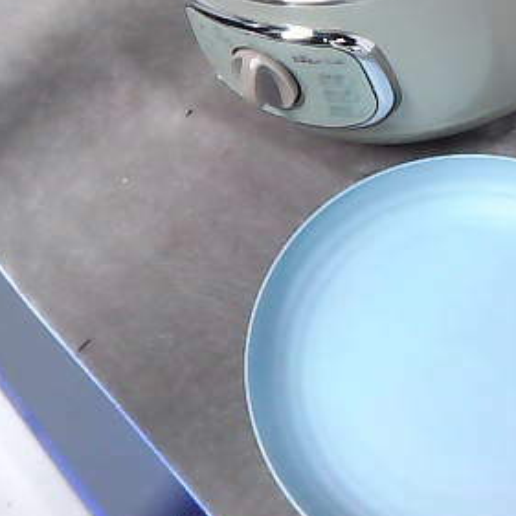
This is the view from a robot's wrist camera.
1. 2 cm wide hole, the round knob pass or not
No.
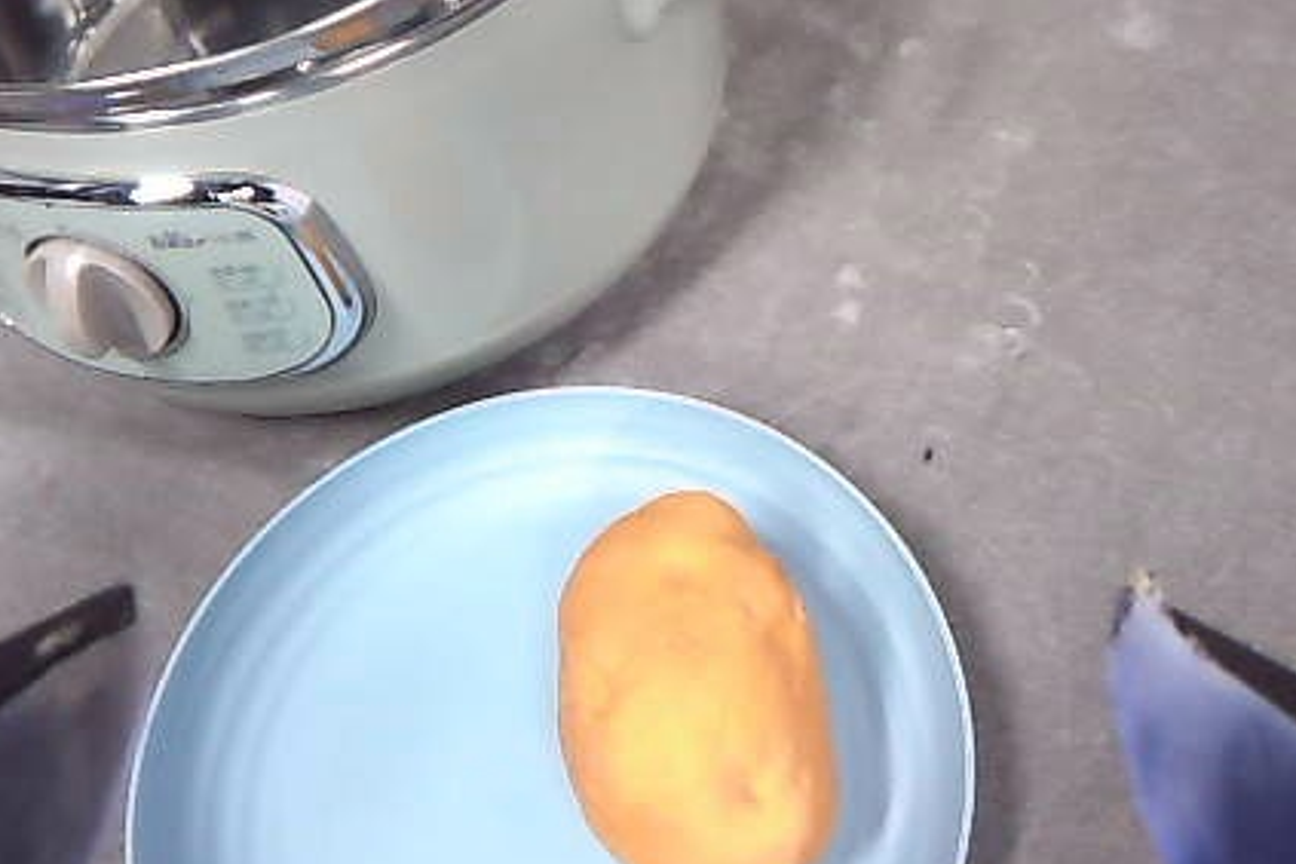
2. 7 cm wide hole, the knob at x=102, y=298 pass or not
Yes.
